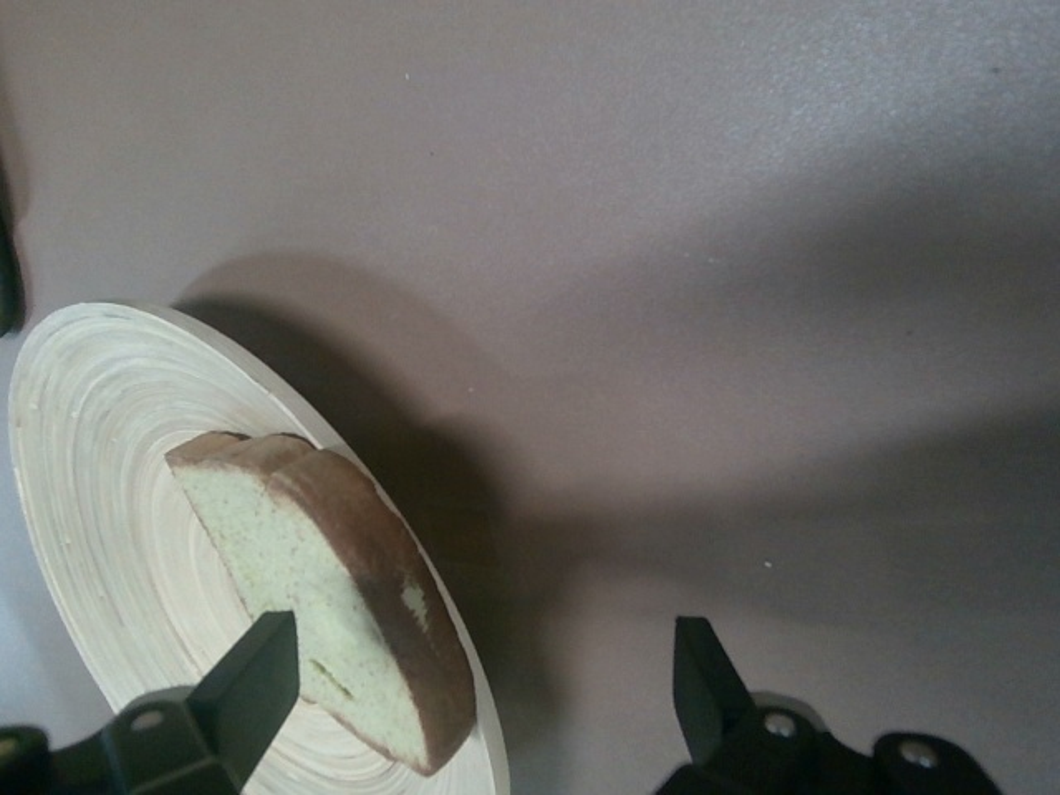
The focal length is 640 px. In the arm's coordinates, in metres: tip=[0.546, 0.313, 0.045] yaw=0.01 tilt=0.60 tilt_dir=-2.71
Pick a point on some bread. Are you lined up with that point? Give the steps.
Bread: pixel (307, 537)
Spot straight below the gripper: (577, 545)
Offset right in the image ≈ -0.054 m
Offset up in the image ≈ 0.018 m
Image right, in the arm's axes = (cos(yaw), sin(yaw)) = (cos(0.01), sin(0.01)) = (1.000, 0.010)
Image up, in the arm's axes = (-sin(yaw), cos(yaw)) = (-0.010, 1.000)
Move = offset right × image right + offset up × image up = -0.054 × (1.000, 0.010) + 0.018 × (-0.010, 1.000) = (-0.054, 0.017) m
Target = tip + move = (0.546, 0.313) + (-0.054, 0.017) = (0.492, 0.330) m
Length of the move = √((-0.054)² + 0.017²) = 0.057 m
Lined up (within 0.02 m)? 0.057 ≥ 0.02, so no
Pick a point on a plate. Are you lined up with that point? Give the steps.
Plate: pixel (116, 381)
Spot straight below the gripper: (577, 545)
Offset right in the image ≈ -0.200 m
Offset up in the image ≈ 0.031 m
Image right, in the arm's axes = (cos(yaw), sin(yaw)) = (cos(0.01), sin(0.01)) = (1.000, 0.010)
Image up, in the arm's axes = (-sin(yaw), cos(yaw)) = (-0.010, 1.000)
Move = offset right × image right + offset up × image up = -0.200 × (1.000, 0.010) + 0.031 × (-0.010, 1.000) = (-0.200, 0.029) m
Target = tip + move = (0.546, 0.313) + (-0.200, 0.029) = (0.346, 0.342) m
Length of the move = √((-0.200)² + 0.029²) = 0.202 m
Lined up (within 0.02 m)? 0.202 ≥ 0.02, so no
